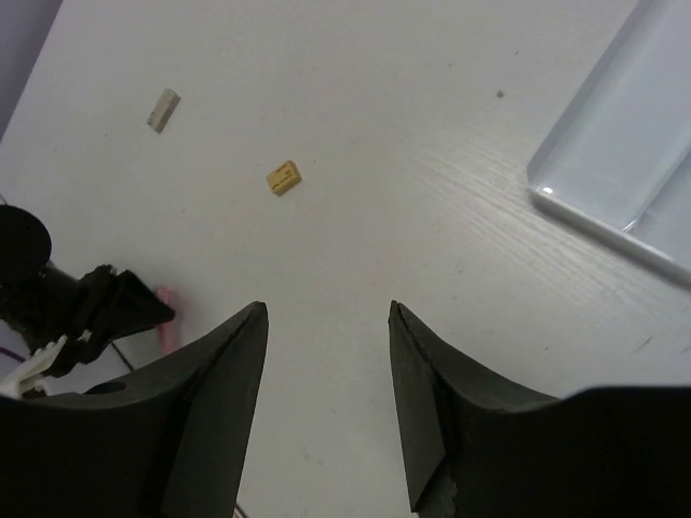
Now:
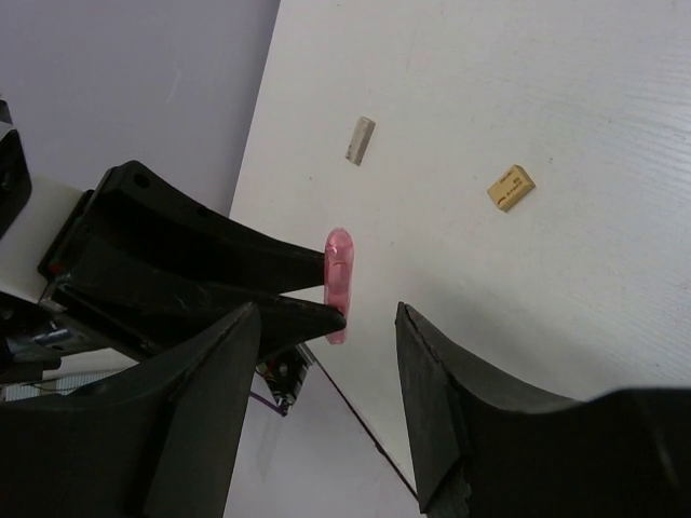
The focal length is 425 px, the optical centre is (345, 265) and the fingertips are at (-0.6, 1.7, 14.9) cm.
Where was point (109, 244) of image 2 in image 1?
out of view
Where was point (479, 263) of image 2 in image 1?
[254, 235]
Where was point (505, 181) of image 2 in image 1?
[280, 172]
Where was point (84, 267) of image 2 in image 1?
out of view
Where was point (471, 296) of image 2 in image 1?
[245, 260]
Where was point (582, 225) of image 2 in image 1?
[328, 213]
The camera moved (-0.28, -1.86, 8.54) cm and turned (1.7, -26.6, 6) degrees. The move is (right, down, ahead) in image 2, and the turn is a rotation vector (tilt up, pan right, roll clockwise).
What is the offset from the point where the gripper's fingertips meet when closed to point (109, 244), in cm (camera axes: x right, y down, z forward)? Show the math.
Same point in image 1: out of view, so can't triangulate
Depth ≈ 17.5 cm
Right of the camera = (x - centre x) × depth / focal length = (109 - 345) × 17.5 / 425 = -9.7 cm
Down from the camera = (y - centre y) × depth / focal length = (244 - 265) × 17.5 / 425 = -0.9 cm
Offset = (right, down, depth) - fingertips = (-9.7, -0.9, 17.5) - (-0.6, 1.7, 14.9) = (-9.1, -2.6, 2.6) cm
Would closing now pinch that exact spot? no
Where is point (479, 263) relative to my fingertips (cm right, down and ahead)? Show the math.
Same point in image 1: (254, 235)
Lens distortion: small, but the point shifts too little to triangulate reliably
Depth ≈ 37.8 cm
Right of the camera = (x - centre x) × depth / focal length = (479 - 345) × 37.8 / 425 = 11.9 cm
Down from the camera = (y - centre y) × depth / focal length = (263 - 265) × 37.8 / 425 = -0.2 cm
Offset = (right, down, depth) - fingertips = (11.9, -0.2, 37.8) - (-0.6, 1.7, 14.9) = (12.5, -1.9, 22.9) cm
Would closing now pinch that exact spot? no
